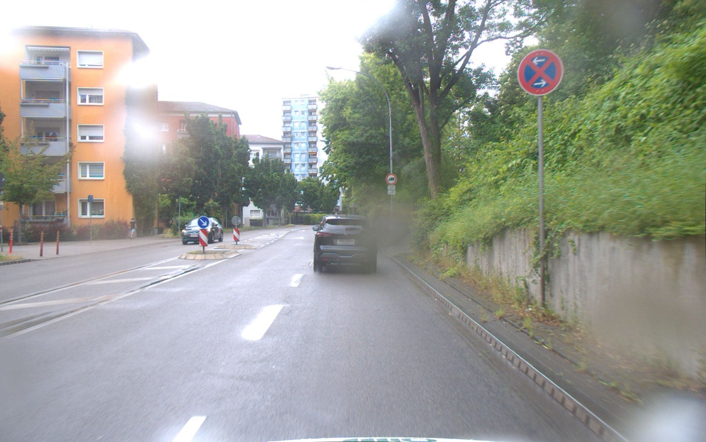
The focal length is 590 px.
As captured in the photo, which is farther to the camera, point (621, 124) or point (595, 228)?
point (621, 124)

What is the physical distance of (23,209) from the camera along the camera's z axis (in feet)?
125

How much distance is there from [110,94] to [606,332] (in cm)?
4712

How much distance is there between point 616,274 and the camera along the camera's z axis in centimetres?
637

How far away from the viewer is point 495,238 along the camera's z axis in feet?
36.9

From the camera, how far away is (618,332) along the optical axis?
6.22 m

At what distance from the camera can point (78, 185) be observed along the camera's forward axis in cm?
4635

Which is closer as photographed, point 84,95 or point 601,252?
point 601,252

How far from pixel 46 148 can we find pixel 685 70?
47.2m

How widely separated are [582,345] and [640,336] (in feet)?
2.40

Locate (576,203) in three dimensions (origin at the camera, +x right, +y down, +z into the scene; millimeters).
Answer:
(2637, -166, 7199)

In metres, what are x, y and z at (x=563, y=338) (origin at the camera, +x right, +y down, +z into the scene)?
(2.32, 1.31, 6.75)

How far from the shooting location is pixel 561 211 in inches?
313

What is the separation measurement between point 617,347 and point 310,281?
8947 millimetres

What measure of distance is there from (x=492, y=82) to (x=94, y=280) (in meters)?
10.3

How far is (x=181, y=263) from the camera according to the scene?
1871 centimetres

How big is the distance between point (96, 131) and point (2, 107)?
275 inches

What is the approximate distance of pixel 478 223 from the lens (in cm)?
1166

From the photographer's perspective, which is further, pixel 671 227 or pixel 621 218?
pixel 621 218

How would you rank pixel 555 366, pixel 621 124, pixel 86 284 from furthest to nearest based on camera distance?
pixel 86 284 → pixel 621 124 → pixel 555 366

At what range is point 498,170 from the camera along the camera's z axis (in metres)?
13.6

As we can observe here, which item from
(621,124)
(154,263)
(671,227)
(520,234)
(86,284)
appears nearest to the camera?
(671,227)

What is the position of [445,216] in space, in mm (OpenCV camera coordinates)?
(2661, -37, 18227)
